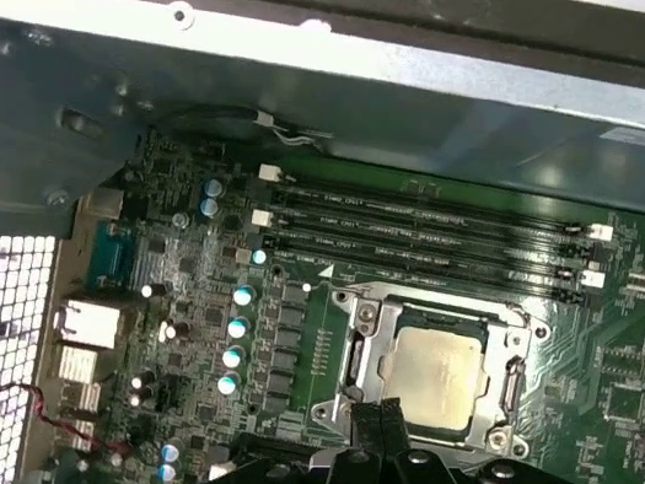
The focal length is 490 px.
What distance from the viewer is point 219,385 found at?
0.225 m

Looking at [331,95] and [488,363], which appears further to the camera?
[488,363]

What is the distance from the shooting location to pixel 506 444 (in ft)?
0.719

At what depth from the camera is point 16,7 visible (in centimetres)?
8.4

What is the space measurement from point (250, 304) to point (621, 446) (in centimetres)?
18.6

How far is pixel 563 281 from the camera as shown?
0.217 m

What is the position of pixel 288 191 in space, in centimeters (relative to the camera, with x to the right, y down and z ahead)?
(-1.6, -2.4, 22.5)

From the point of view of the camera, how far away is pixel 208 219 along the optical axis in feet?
0.764

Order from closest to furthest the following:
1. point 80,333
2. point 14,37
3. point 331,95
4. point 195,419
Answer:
point 14,37 → point 331,95 → point 80,333 → point 195,419

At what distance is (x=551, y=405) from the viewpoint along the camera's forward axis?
0.223 m

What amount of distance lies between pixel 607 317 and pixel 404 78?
19.6 cm

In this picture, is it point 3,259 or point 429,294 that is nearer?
point 3,259

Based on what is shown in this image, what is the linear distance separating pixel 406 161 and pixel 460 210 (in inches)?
1.48

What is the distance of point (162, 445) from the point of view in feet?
0.768

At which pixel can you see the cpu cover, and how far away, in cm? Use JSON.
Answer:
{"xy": [370, 339], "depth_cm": 22.1}

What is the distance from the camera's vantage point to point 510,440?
0.219m

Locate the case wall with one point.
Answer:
(364,92)

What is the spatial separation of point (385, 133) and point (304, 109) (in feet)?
0.097

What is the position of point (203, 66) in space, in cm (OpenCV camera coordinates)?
(-3.3, -4.8, 13.5)
